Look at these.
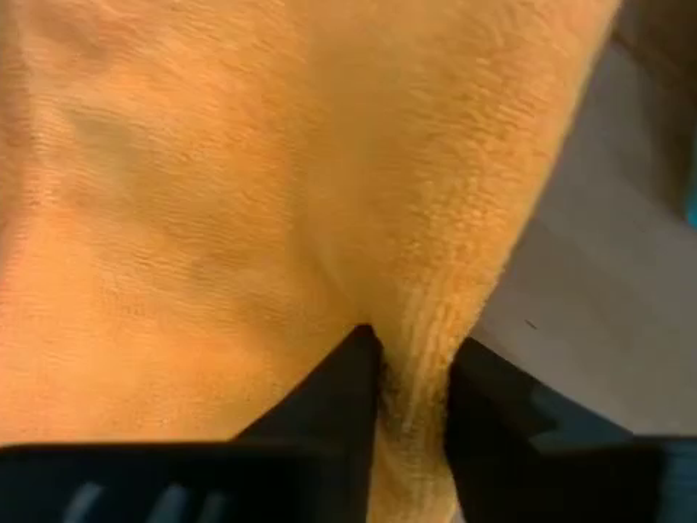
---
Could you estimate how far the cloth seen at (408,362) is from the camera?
9.1 centimetres
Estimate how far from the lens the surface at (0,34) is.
13.0 centimetres
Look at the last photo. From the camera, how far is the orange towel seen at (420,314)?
9.3 centimetres
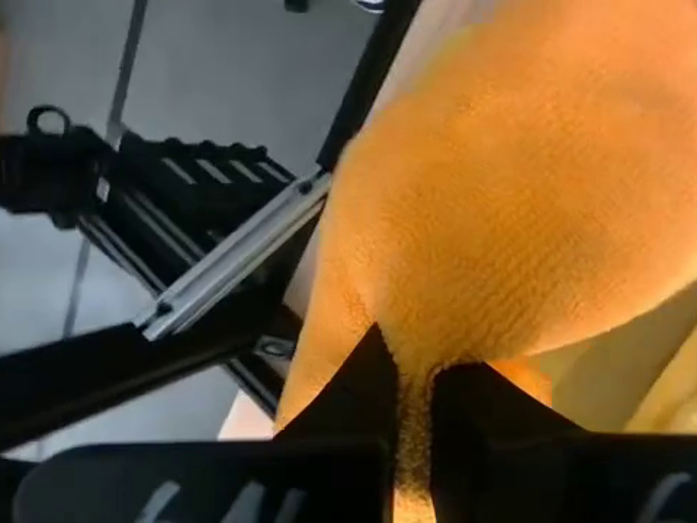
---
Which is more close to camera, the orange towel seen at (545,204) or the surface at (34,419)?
the orange towel seen at (545,204)
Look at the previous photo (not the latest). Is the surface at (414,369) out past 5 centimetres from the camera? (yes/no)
yes
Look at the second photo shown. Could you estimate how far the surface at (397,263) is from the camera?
8.8 centimetres
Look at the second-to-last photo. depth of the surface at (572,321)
12.5 centimetres
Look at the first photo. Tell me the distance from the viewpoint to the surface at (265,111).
12.5 centimetres
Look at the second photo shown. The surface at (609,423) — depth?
22.8 centimetres
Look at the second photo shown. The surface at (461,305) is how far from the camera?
8.3 centimetres
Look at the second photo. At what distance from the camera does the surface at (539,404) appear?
6.7 centimetres
